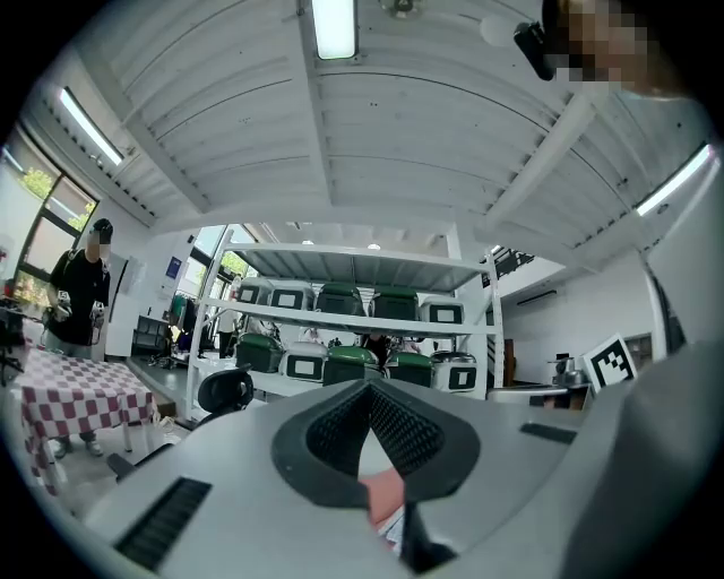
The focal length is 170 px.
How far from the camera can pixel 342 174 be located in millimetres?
1538

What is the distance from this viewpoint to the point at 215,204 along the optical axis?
183.6cm

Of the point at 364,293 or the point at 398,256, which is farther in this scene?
the point at 364,293

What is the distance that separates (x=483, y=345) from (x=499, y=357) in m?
0.47

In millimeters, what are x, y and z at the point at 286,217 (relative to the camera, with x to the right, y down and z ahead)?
(-911, -860, 1809)

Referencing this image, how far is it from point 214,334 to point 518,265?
25.792 ft

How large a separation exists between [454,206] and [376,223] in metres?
0.94

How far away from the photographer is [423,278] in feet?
4.36

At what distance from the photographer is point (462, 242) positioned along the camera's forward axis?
5.158 feet

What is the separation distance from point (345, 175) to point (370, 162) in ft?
0.99

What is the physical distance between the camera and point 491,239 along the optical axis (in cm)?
173.7

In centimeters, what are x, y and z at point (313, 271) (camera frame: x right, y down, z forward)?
(-43.3, -16.2, 142.1)

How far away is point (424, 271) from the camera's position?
1.22 meters

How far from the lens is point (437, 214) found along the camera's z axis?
1.74 metres

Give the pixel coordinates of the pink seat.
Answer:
(385, 498)

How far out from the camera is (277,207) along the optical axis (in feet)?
5.96

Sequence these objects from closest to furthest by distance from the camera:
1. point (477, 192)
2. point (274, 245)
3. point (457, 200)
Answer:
1. point (274, 245)
2. point (477, 192)
3. point (457, 200)

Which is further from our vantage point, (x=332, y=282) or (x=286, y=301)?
(x=332, y=282)
